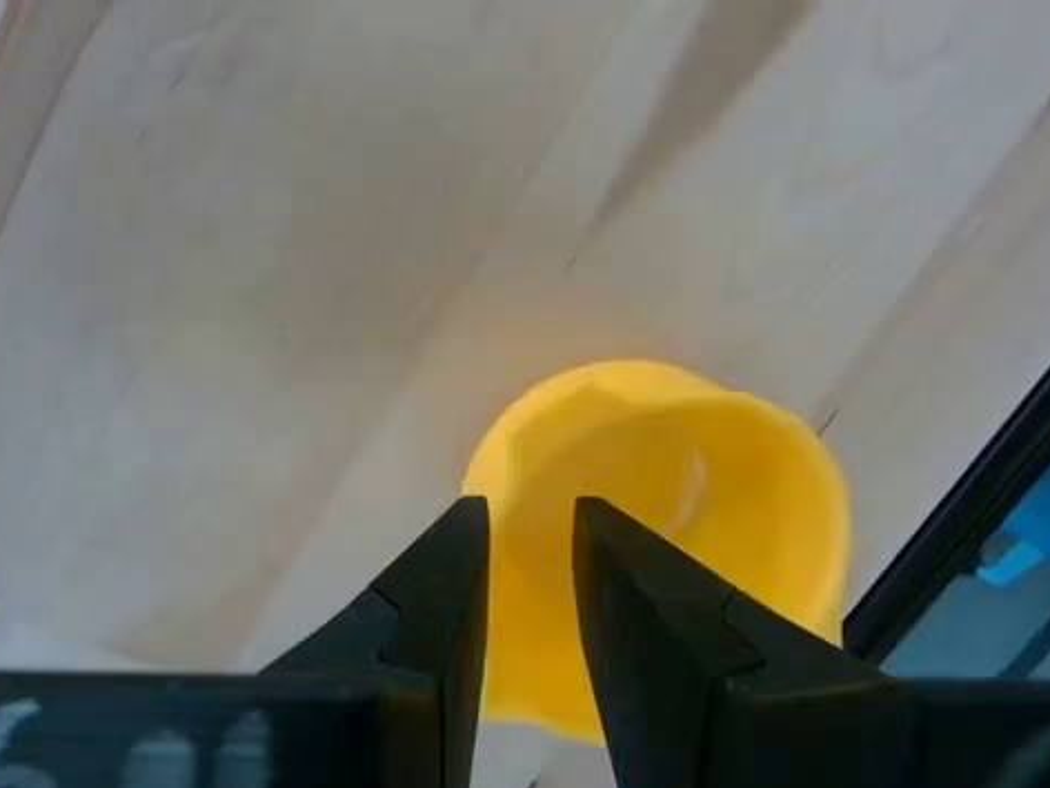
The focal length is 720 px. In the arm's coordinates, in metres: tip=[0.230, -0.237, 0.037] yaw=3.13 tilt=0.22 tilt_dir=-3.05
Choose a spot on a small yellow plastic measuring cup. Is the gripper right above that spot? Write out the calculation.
Small yellow plastic measuring cup: pixel (626, 432)
Spot straight below the gripper: (470, 421)
Error right in the picture ≈ 0.026 m
Error up in the picture ≈ 0.004 m
Picture right, in the arm's axes = (cos(yaw), sin(yaw)) = (cos(3.13), sin(3.13)) = (-1.000, 0.012)
Picture up, in the arm's axes = (-sin(yaw), cos(yaw)) = (-0.012, -1.000)
Move = error right · picture right + error up · picture up = 0.026 · (-1.000, 0.012) + 0.004 · (-0.012, -1.000) = (-0.026, -0.004) m
Goal = tip + move = (0.230, -0.237) + (-0.026, -0.004) = (0.204, -0.241) m
Distance to move = √((-0.026)² + (-0.004)²) = 0.026 m
Lined up (within 0.02 m)? 0.026 ≥ 0.02, so no
